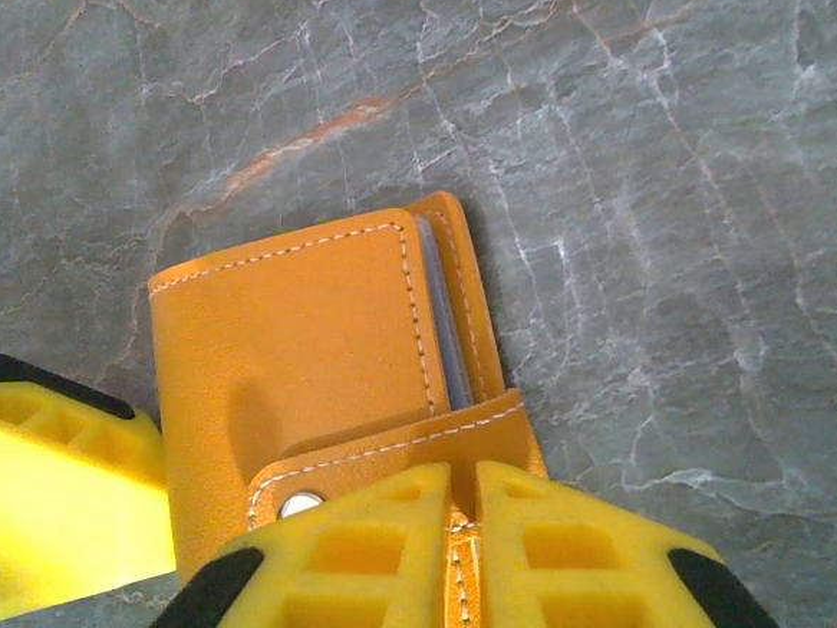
Question: For alignment with the card holder near (299, 339), is a rightward move of the end effector required? (yes/no)
Answer: No

Question: How far away along the pointing direction is the card holder near (299, 339) from the gripper fingertips (cm)?
Answer: 2.0 cm along the approach axis.

Question: Where does the card holder near (299, 339) lie vertically with respect to the gripper's line of approach, according to the wrist camera (cm)?
Answer: Jog 1.7 cm up.

